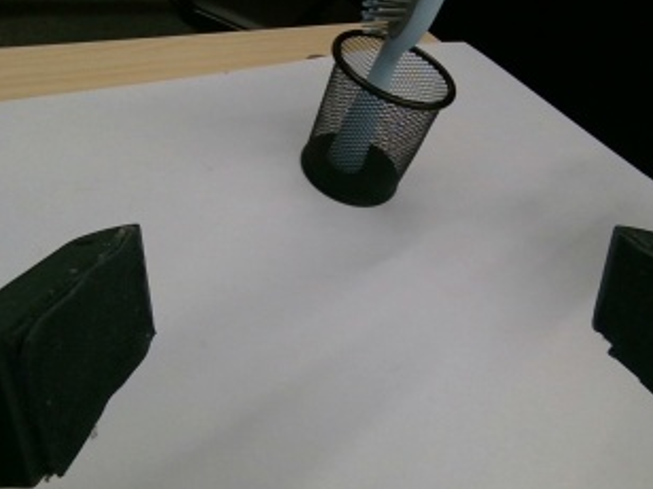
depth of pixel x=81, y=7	158.7 centimeters
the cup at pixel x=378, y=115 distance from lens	29.4 centimeters
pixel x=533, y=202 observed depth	43.3 centimeters
